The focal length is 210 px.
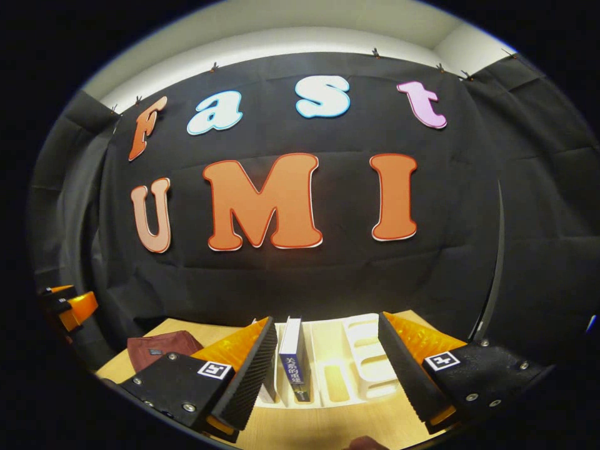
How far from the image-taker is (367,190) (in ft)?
1.82

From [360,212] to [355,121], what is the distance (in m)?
0.33

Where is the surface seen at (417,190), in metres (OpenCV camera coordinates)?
(0.370, -0.127, 0.550)

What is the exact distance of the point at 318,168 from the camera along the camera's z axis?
0.54m

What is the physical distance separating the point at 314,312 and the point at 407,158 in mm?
666

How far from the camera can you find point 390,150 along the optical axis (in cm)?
53.4

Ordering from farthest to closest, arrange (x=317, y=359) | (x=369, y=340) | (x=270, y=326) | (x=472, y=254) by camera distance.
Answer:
(x=472, y=254) → (x=317, y=359) → (x=369, y=340) → (x=270, y=326)

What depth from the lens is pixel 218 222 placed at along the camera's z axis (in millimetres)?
571

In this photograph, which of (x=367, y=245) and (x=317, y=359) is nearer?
(x=317, y=359)

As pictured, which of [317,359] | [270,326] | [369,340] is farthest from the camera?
[317,359]

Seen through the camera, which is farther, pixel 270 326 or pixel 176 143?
pixel 176 143

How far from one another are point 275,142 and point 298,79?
0.964 ft

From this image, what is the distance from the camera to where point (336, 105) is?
1.710ft

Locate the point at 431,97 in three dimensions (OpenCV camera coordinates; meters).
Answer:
(0.497, -0.580, 0.499)

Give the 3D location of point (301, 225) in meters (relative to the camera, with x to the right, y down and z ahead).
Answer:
(0.004, 0.003, 0.574)

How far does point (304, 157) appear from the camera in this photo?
538 millimetres

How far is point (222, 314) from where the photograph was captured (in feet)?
2.15

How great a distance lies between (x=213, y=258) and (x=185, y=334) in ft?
1.00

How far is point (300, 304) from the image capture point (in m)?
0.64

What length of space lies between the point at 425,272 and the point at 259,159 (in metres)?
0.71

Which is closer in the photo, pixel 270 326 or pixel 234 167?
pixel 270 326

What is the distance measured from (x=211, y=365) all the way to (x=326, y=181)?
54.3 cm

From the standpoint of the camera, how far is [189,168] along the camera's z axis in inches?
21.00
